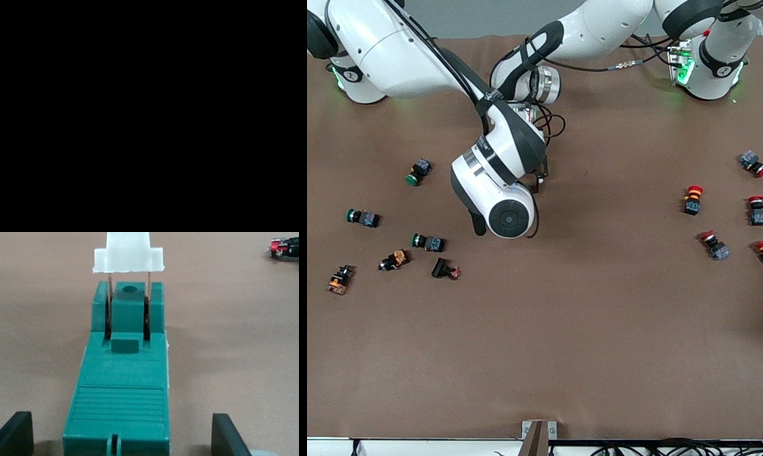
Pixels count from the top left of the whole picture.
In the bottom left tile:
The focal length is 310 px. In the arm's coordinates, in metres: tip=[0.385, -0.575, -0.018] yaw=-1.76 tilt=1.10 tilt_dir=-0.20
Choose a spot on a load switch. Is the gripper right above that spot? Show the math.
Load switch: at (122, 396)
Where the gripper would land: (121, 431)
Offset right in the image ≈ 0.003 m
Offset up in the image ≈ -0.009 m, ignoring height (the point only appears above the landing spot because of the viewpoint)
Image right, in the arm's axes = (cos(yaw), sin(yaw)) = (cos(-1.76), sin(-1.76)) = (-0.188, -0.982)
Image up, in the arm's axes = (-sin(yaw), cos(yaw)) = (0.982, -0.188)
Move = offset right · image right + offset up · image up = 0.003 · (-0.188, -0.982) + (-0.009) · (0.982, -0.188) = (-0.009, -0.001) m
Goal = tip + move = (0.385, -0.575) + (-0.009, -0.001) = (0.376, -0.576) m
Distance to move = √((-0.009)² + (-0.001)²) = 0.009 m
Lined up (within 0.02 m)? 0.009 < 0.02, so yes
